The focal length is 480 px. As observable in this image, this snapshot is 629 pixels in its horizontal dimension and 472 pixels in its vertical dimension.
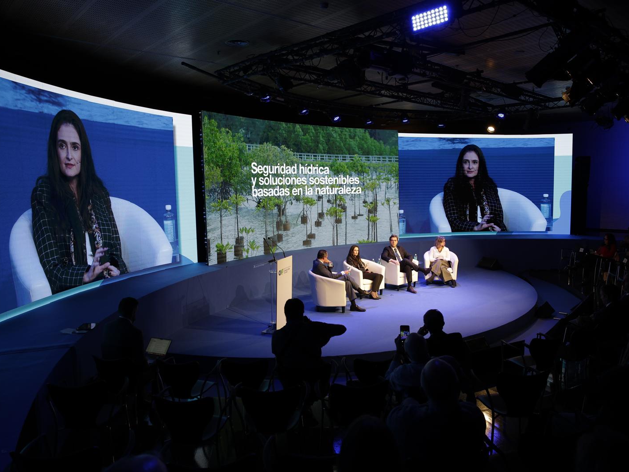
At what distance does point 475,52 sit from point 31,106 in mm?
6085

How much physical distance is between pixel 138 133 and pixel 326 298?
386 cm

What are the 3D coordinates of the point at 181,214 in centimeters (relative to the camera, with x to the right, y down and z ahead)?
(-231, -38, 838)

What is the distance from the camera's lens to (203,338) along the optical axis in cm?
625

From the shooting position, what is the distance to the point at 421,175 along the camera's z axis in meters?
12.9

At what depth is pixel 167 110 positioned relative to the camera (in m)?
8.04

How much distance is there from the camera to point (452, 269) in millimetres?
9500

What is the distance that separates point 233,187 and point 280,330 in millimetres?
5509

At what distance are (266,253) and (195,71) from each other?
12.4 ft

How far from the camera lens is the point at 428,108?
12.0 meters

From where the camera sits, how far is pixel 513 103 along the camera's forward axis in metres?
11.2

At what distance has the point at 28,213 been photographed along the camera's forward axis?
17.5 ft

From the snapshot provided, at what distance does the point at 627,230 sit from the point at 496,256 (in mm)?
4626

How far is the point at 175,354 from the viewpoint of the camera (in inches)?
218

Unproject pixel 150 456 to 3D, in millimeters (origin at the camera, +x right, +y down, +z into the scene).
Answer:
(-493, 662, 1446)

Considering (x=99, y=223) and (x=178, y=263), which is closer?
(x=99, y=223)

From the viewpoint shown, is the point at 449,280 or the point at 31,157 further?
the point at 449,280

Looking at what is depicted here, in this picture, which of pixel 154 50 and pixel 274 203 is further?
pixel 274 203

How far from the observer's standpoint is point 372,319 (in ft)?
23.4

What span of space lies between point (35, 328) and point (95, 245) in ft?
6.87

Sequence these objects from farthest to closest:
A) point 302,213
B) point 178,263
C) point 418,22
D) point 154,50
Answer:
point 302,213, point 178,263, point 154,50, point 418,22

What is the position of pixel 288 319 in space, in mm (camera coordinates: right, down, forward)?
(-208, 672, 3883)

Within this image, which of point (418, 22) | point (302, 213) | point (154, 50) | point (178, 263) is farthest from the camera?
point (302, 213)
